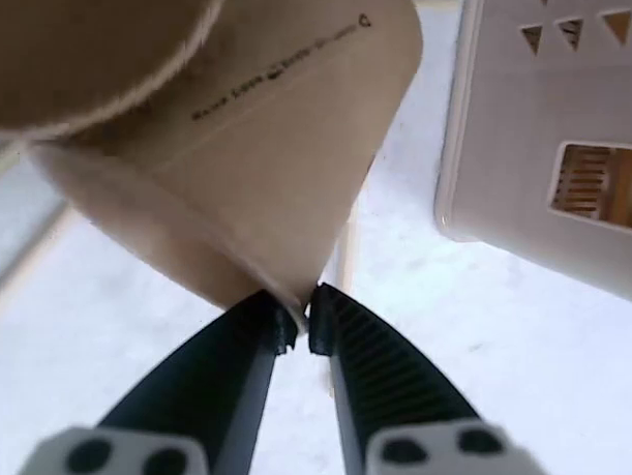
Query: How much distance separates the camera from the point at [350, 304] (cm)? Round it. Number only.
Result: 12
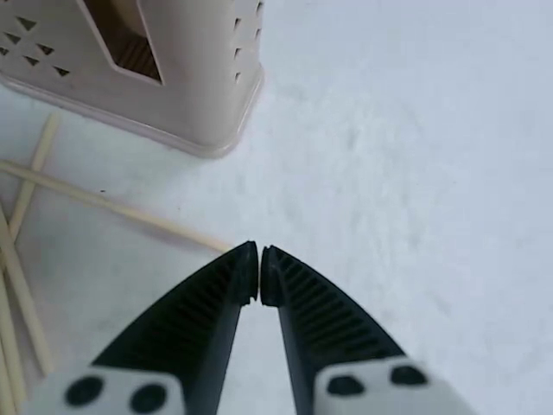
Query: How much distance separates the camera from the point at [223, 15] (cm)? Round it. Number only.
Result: 13
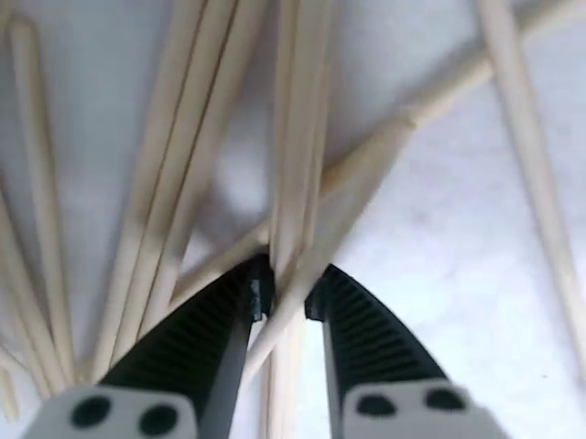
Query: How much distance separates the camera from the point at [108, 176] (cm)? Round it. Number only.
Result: 10
